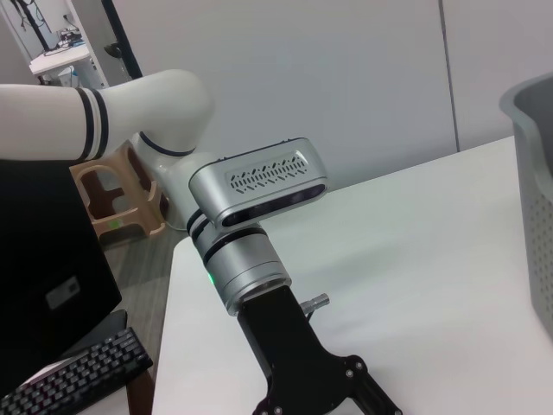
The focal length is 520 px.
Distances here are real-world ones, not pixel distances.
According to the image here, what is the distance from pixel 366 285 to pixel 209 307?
0.177 meters

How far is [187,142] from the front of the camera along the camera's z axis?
1.484 ft

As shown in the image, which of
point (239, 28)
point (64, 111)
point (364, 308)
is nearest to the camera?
point (64, 111)

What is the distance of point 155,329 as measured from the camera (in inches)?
65.86

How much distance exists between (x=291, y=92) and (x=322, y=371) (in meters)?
0.415

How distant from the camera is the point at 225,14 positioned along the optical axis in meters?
0.640

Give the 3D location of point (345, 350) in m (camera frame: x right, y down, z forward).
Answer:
(0.057, 0.126, 0.474)

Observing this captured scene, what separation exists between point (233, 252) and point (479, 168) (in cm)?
39.9

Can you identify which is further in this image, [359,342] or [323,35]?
[323,35]

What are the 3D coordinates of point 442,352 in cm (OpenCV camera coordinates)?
(13.5, 11.8, 44.1)

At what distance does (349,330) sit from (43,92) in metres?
0.326

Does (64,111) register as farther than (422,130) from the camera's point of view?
No

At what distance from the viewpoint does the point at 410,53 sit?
2.201 feet

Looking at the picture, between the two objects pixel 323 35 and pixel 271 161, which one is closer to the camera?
pixel 271 161

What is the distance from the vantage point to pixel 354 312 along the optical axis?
1.675ft

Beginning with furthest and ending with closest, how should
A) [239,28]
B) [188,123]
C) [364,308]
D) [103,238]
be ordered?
1. [103,238]
2. [239,28]
3. [364,308]
4. [188,123]

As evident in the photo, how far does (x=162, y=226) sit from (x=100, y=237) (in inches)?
12.58

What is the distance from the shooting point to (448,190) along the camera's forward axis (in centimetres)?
64.8

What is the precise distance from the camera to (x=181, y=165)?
0.451 m

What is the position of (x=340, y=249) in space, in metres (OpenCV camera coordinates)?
(0.069, 0.045, 0.608)

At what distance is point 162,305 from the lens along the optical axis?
5.824 feet

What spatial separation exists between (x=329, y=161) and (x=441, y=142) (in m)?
0.158

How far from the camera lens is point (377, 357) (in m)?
0.456
